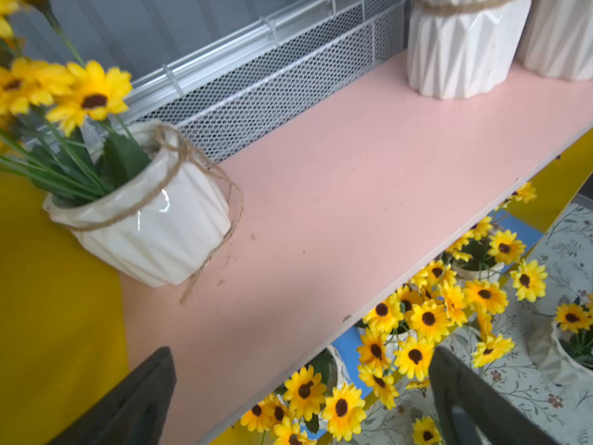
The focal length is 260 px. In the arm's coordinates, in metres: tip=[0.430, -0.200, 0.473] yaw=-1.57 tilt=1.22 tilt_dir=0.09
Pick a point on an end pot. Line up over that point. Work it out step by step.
End pot: at (153, 228)
Spot straight below the gripper: (345, 416)
Offset right in the picture ≈ -0.090 m
Offset up in the picture ≈ 0.072 m
Picture right, in the arm's axes = (cos(yaw), sin(yaw)) = (cos(-1.57), sin(-1.57)) = (0.001, -1.000)
Picture up, in the arm's axes = (-sin(yaw), cos(yaw)) = (1.000, 0.001)
Move = offset right × picture right + offset up × picture up = -0.090 × (0.001, -1.000) + 0.072 × (1.000, 0.001) = (0.072, 0.090) m
Target = tip + move = (0.430, -0.200) + (0.072, 0.090) = (0.502, -0.110) m
Length of the move = √(0.072² + 0.090²) = 0.115 m
Lined up to begin with (within 0.02 m)? 0.115 ≥ 0.02, so no
